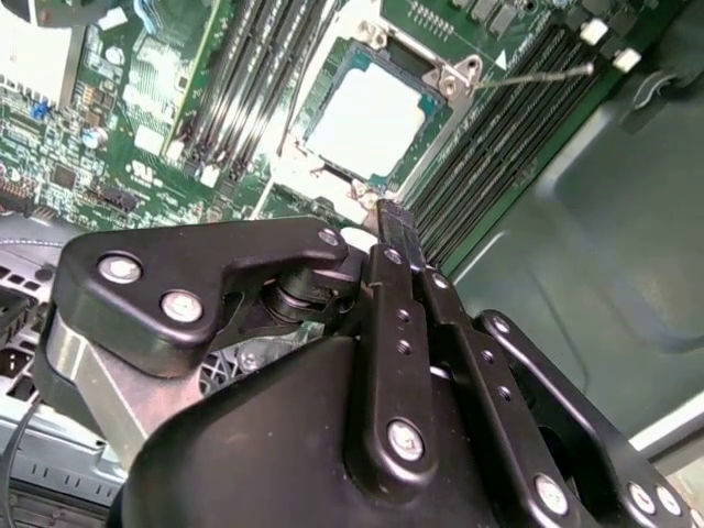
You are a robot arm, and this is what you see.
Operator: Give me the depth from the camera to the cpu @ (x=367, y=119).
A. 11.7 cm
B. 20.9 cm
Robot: B. 20.9 cm
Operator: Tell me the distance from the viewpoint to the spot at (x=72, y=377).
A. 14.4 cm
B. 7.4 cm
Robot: B. 7.4 cm
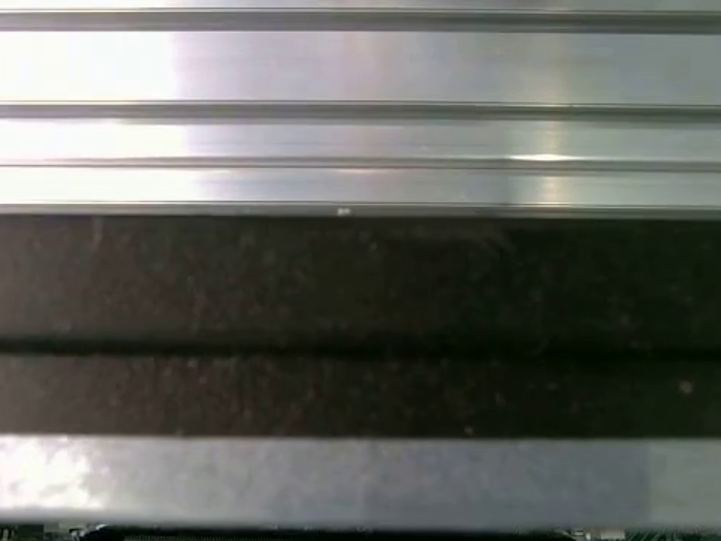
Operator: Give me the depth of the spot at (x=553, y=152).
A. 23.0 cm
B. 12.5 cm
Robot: A. 23.0 cm
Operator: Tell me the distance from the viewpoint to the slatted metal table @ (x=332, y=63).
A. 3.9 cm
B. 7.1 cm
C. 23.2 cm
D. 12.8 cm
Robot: C. 23.2 cm
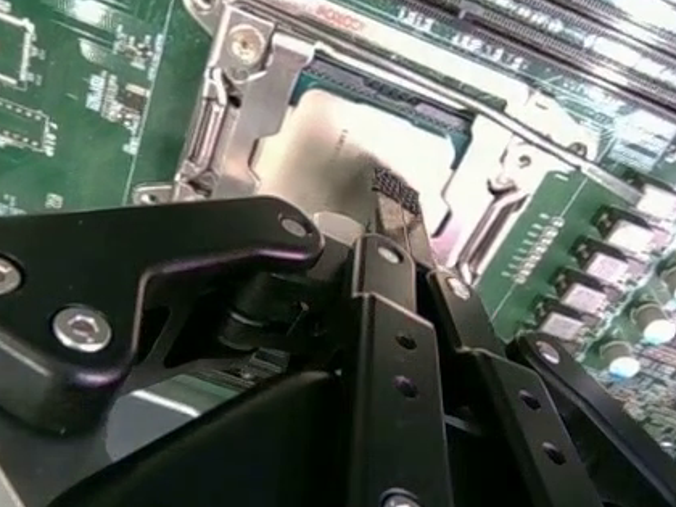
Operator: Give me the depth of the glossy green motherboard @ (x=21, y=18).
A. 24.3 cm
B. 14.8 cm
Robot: B. 14.8 cm
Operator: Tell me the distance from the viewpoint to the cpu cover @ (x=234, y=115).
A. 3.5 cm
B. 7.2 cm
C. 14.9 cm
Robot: C. 14.9 cm
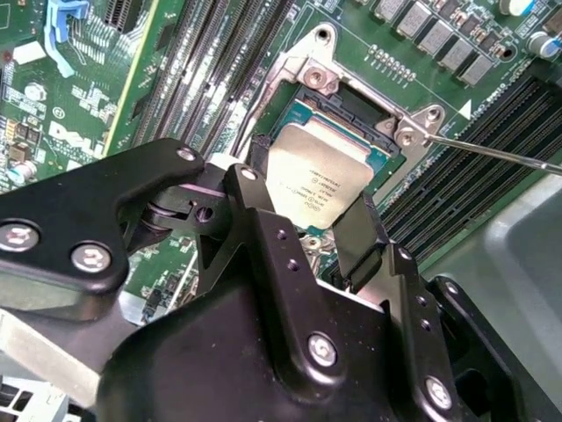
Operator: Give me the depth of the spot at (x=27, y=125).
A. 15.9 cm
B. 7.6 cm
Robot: A. 15.9 cm
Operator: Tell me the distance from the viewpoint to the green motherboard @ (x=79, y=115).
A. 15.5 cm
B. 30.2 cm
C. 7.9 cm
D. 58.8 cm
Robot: A. 15.5 cm
